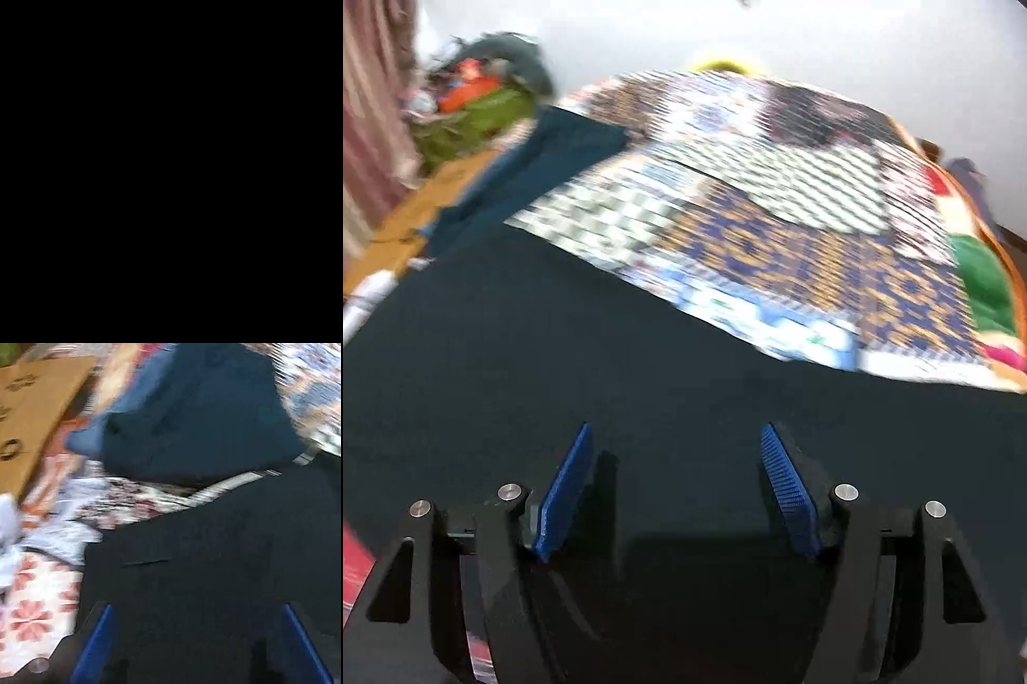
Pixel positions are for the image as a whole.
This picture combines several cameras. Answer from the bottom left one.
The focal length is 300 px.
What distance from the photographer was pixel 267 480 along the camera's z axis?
253mm

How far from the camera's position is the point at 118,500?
0.338 metres

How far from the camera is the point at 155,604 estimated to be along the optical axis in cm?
20.4

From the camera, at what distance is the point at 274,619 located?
0.157m

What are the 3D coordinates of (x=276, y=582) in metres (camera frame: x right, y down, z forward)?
(0.067, 0.043, 0.175)

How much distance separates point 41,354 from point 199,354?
1.967 ft

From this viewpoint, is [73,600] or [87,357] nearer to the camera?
[73,600]

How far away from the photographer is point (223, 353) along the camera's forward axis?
1.481ft

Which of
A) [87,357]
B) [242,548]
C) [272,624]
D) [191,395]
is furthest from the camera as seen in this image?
[87,357]

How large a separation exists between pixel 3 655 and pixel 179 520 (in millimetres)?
210

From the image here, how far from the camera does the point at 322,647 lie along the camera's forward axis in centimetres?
7.5

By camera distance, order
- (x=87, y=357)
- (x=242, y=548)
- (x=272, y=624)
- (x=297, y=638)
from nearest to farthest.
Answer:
(x=297, y=638) < (x=272, y=624) < (x=242, y=548) < (x=87, y=357)

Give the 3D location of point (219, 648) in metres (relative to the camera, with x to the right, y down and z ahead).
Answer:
(0.027, 0.079, 0.159)

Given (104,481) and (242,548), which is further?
(104,481)

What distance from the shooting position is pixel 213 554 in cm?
21.5

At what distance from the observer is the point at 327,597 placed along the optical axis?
0.158m

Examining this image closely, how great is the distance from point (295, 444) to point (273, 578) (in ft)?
0.714

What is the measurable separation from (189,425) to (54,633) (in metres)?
0.292

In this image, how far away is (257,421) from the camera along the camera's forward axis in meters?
0.397

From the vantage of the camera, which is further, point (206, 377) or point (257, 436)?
point (206, 377)

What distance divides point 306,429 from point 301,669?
0.358 m

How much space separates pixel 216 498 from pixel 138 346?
0.458m

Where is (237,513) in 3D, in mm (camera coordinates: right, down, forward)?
(54, 0, 234)
